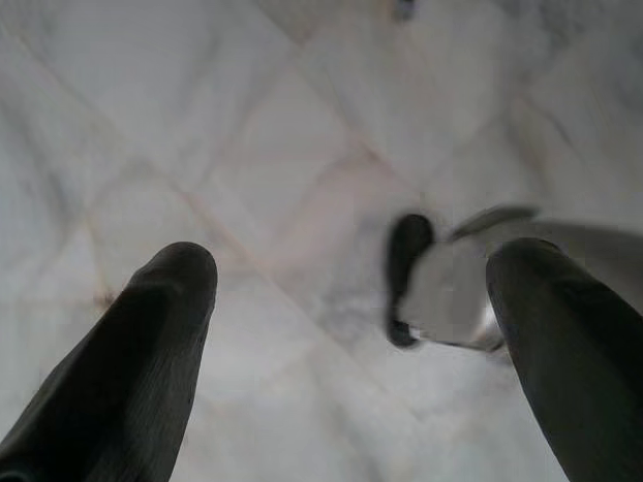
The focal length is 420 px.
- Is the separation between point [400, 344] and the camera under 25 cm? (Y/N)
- N
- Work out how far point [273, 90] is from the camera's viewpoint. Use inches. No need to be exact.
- approx. 22 in
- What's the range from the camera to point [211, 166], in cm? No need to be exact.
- approx. 59 cm
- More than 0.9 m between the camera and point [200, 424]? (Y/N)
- N
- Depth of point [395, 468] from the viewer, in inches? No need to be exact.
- approx. 24 in
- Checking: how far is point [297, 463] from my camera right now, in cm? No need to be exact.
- approx. 61 cm
